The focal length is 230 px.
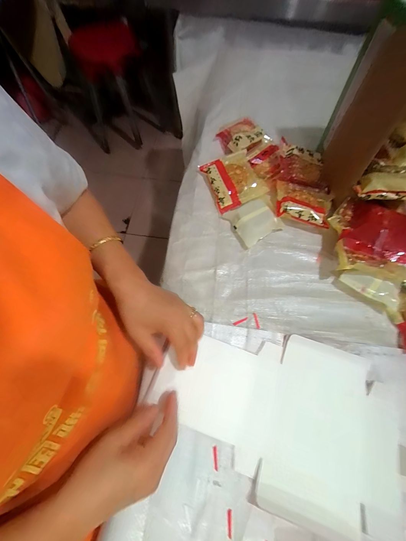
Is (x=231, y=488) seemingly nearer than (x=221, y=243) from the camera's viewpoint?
Yes

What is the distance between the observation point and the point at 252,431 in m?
0.337

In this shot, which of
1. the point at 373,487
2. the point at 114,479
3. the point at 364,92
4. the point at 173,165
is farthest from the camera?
the point at 173,165

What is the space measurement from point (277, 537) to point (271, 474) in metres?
0.063

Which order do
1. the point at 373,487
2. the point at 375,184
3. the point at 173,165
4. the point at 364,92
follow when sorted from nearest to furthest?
the point at 373,487 → the point at 375,184 → the point at 364,92 → the point at 173,165

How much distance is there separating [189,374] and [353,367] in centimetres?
25.2

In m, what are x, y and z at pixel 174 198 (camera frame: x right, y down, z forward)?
(-0.168, -0.419, 1.355)

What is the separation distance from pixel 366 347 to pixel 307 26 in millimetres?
1246

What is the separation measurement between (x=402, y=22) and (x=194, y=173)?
15.14 inches

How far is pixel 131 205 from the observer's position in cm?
146.5

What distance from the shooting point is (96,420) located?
0.269 metres

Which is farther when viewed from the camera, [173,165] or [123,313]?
[173,165]

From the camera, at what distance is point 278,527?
0.955 ft

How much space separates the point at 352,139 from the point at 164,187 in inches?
39.15

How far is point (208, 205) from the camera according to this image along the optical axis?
1.675 ft

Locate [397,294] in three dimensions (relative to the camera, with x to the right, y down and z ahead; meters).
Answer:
(0.327, 0.040, 0.392)

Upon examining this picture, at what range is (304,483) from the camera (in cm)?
30.5

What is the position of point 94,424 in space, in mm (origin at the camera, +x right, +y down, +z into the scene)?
(-124, 178, 268)

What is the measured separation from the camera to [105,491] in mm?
224

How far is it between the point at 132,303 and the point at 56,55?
1.682 m

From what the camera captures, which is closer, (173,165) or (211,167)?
(211,167)

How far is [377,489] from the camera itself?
0.972 feet

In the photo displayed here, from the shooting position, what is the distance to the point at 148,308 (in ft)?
1.041
